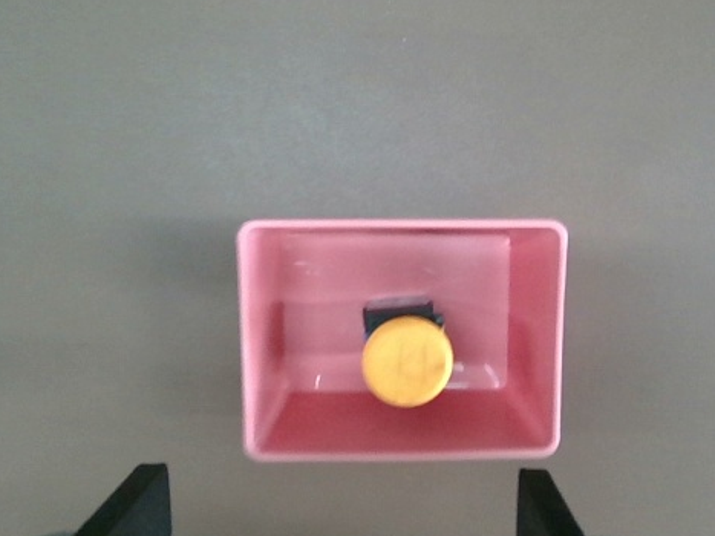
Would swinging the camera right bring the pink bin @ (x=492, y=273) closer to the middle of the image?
Yes
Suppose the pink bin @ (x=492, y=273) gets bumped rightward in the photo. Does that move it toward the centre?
No
